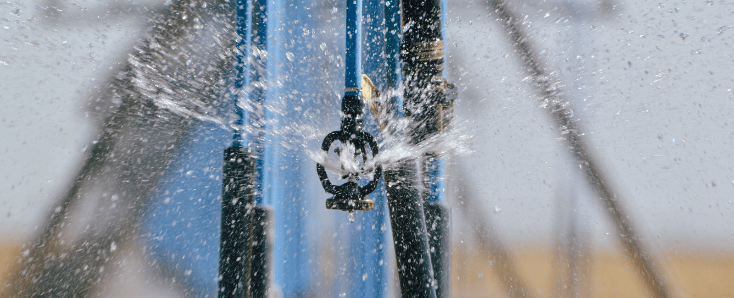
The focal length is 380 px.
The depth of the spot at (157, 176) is 54.1 cm.
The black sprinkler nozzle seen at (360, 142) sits 42.5 cm from the camera.
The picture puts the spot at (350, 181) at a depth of 44.7 cm.
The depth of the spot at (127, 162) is 55.8 cm.
